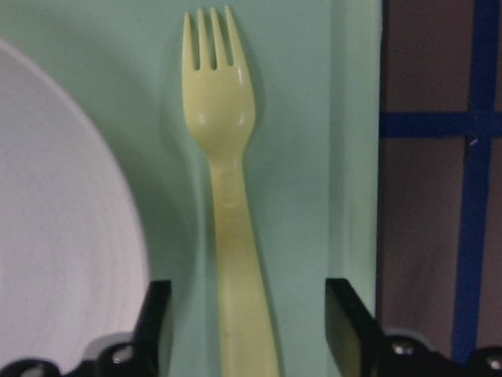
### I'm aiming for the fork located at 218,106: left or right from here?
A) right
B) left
B

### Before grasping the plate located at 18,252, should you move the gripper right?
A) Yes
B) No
B

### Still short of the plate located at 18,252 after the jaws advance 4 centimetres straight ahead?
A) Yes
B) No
B

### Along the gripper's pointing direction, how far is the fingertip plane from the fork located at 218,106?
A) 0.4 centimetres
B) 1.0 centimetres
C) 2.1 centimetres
C

